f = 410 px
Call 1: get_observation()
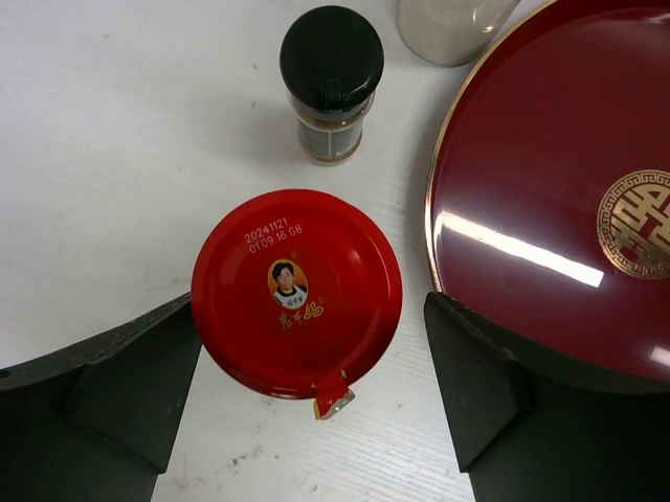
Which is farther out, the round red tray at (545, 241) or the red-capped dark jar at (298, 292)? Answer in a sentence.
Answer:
That's the round red tray.
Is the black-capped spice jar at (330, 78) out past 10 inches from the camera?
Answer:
No.
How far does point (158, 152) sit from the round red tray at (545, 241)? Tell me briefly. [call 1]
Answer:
Somewhere around 10.0 inches.
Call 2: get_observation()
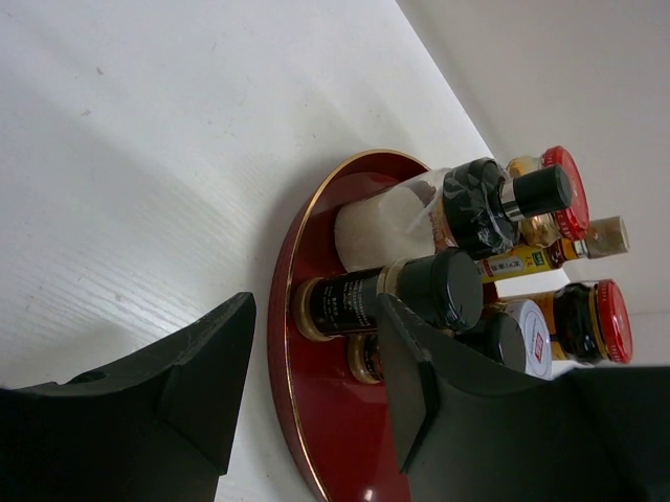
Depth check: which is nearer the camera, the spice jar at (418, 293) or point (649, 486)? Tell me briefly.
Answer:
Point (649, 486), by the look of it.
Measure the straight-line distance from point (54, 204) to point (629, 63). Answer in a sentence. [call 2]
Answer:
My estimate is 22.7 inches.
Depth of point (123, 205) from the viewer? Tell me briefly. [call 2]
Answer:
Approximately 7.5 inches.
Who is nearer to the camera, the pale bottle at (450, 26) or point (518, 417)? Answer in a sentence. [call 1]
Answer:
It looks like point (518, 417) is nearer.
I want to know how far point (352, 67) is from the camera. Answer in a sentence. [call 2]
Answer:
It's about 14.1 inches away.
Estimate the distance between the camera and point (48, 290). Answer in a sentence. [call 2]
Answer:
Point (48, 290) sits about 6.4 inches away.
